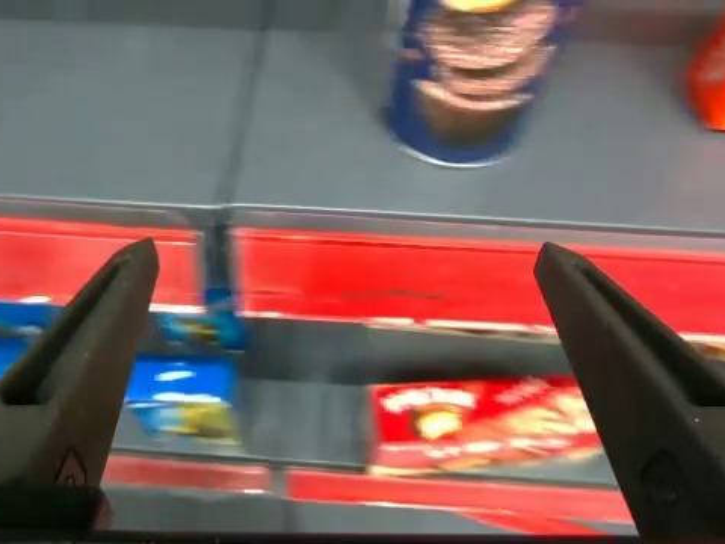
How much is the distance from point <404, 413> to point <675, 70>?
A. 321 millimeters
B. 159 millimeters
C. 226 millimeters
=> A
Range to point <675, 70>?
A. 144 millimeters
B. 42 millimeters
C. 78 millimeters
D. 265 millimeters
=> D
Which is closest to the camera between point <404, 413> and point <228, 129>?
A. point <228, 129>
B. point <404, 413>
=> A
Of point <420, 244> and point <106, 393>, which sits deeper in the scene?
A. point <106, 393>
B. point <420, 244>
=> B
